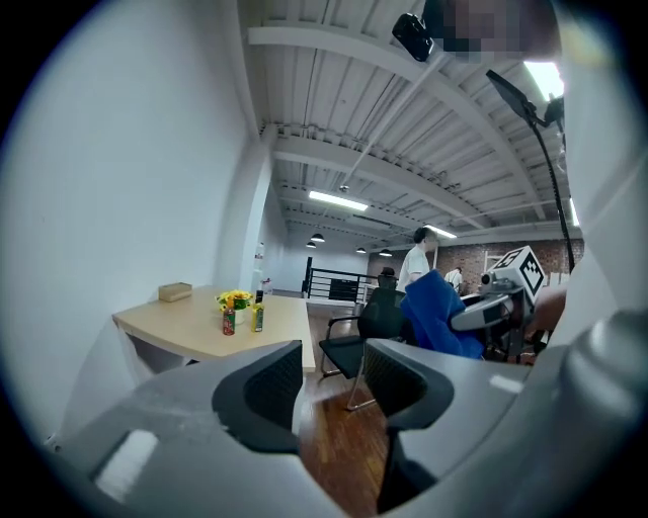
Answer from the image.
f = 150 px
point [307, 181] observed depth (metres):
3.3
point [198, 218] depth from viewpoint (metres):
1.0
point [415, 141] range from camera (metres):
1.6
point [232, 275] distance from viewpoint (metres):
1.6
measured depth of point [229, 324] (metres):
0.6
